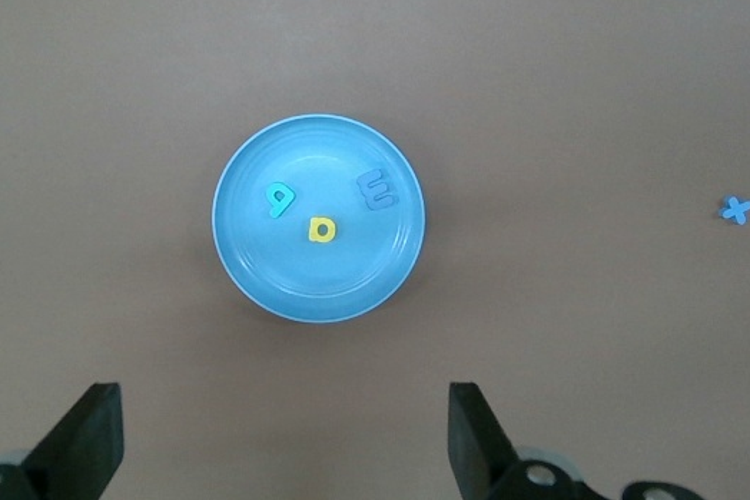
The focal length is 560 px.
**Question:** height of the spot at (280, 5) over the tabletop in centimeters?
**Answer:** 0 centimetres

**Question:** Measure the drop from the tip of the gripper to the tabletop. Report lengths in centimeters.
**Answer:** 38 centimetres

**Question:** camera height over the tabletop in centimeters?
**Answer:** 53 centimetres

